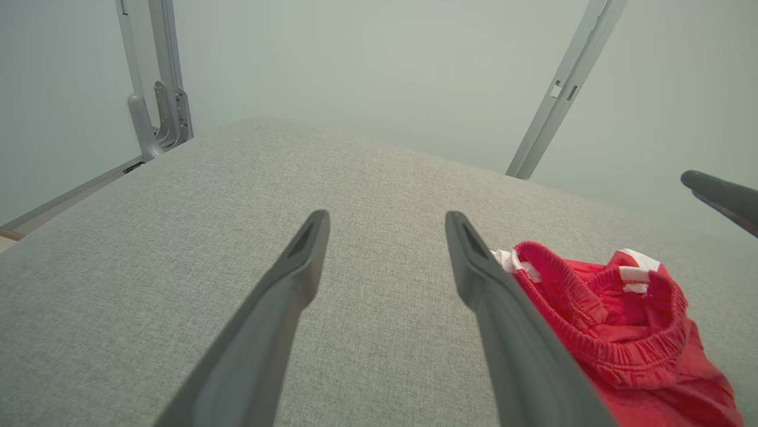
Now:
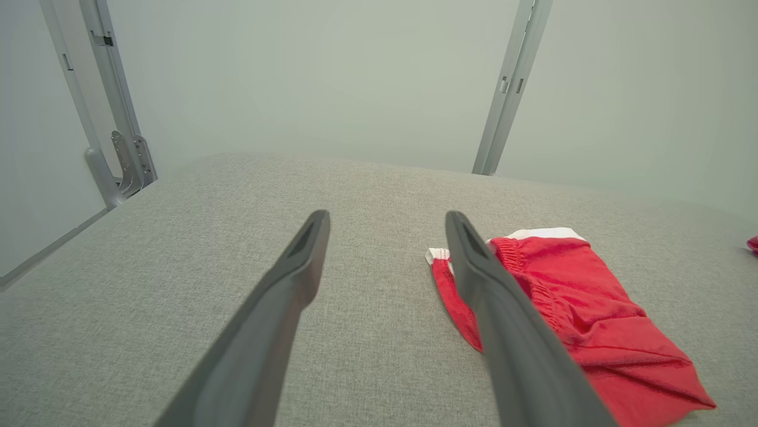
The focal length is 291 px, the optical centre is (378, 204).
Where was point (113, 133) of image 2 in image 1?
[157, 83]
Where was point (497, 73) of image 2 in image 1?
[551, 76]
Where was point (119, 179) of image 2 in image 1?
[157, 129]
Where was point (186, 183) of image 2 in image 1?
[229, 142]
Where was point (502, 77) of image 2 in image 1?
[555, 81]
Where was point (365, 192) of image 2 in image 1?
[406, 179]
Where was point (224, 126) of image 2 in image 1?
[265, 92]
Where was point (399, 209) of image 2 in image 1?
[439, 201]
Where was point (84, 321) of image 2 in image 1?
[125, 263]
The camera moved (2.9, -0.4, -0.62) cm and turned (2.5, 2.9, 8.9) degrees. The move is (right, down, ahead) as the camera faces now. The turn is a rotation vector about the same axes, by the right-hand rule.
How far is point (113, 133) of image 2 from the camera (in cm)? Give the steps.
In image 1: (157, 83)
Lens distortion: too large to triangulate
Estimated depth ≈ 69.8 cm
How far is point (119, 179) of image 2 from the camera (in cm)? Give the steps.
In image 1: (157, 129)
Lens distortion: too large to triangulate
Estimated depth ≈ 74.9 cm
